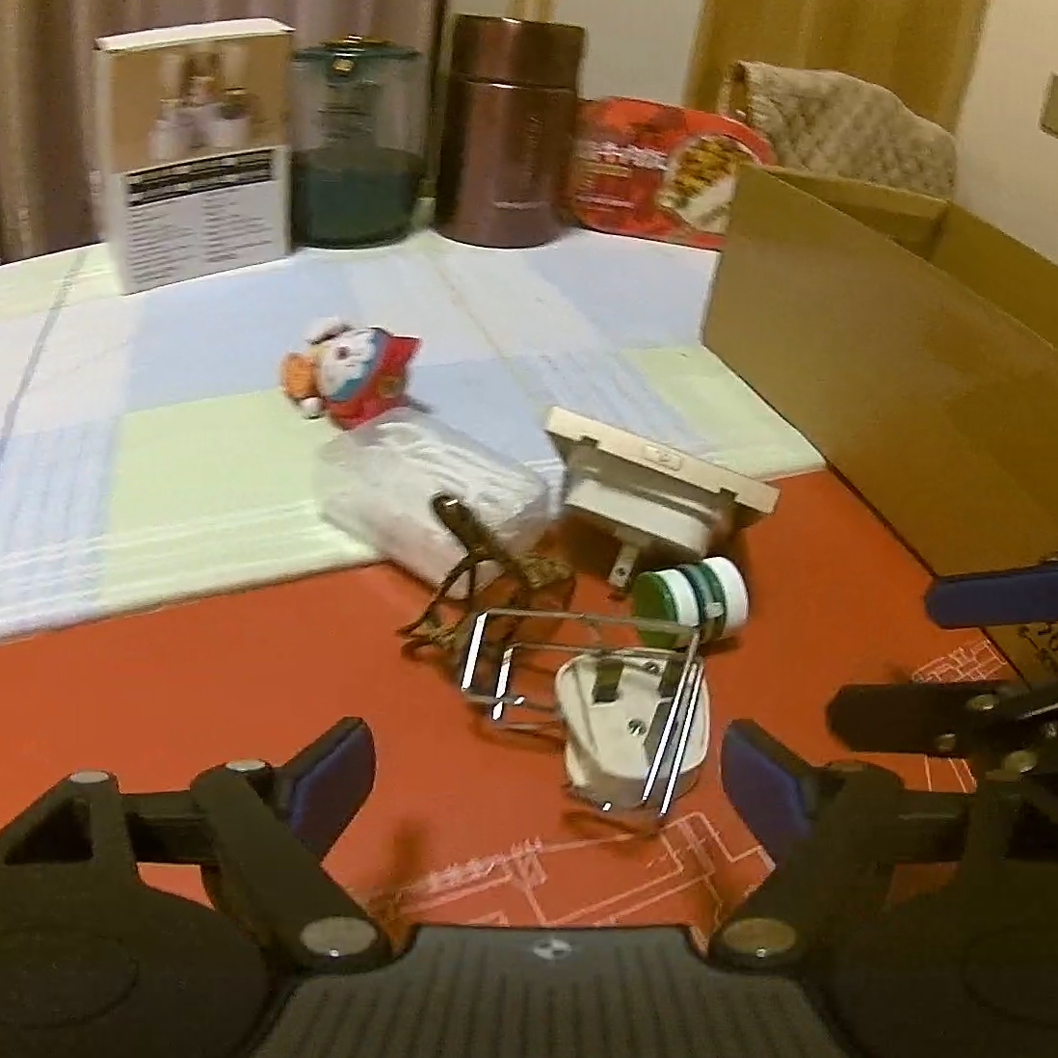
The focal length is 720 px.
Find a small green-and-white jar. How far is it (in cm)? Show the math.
Position in the image: (696, 600)
Opposite edges: (681, 564), (699, 641)
Size in the image = sqrt((699 - 681)^2 + (641 - 564)^2) = 79 px
Actual size ≈ 2.9 cm
Depth = focal length * actual size / size in the image = 720 * 2.9 / 79 = 26.4 cm
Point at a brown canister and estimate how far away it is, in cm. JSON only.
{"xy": [513, 133], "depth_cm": 49.1}
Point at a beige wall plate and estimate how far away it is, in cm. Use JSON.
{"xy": [657, 494], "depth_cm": 25.7}
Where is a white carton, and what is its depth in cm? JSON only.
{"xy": [199, 152], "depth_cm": 39.4}
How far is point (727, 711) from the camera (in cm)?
25.1
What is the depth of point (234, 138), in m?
0.403
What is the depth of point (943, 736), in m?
0.152
